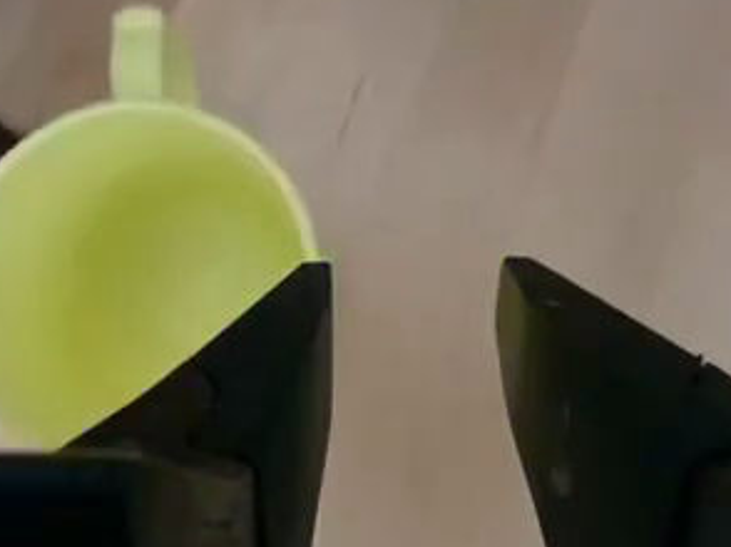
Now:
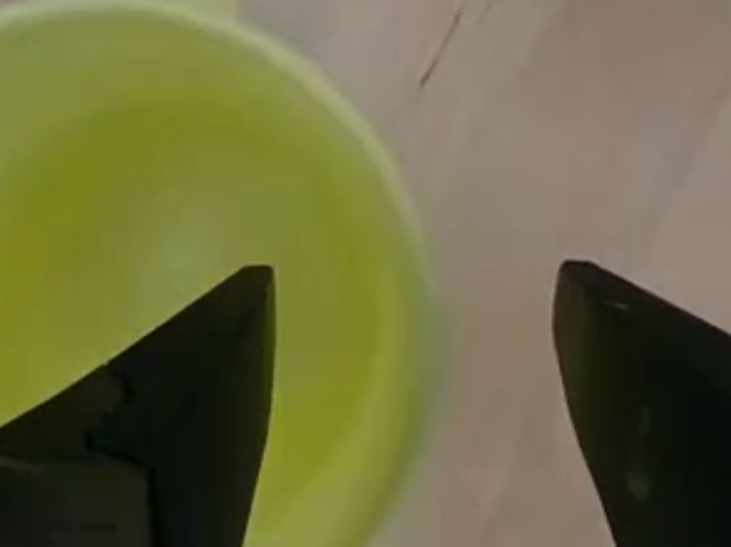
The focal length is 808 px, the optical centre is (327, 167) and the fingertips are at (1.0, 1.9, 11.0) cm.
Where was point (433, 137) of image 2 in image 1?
[350, 182]
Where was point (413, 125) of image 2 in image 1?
[335, 174]
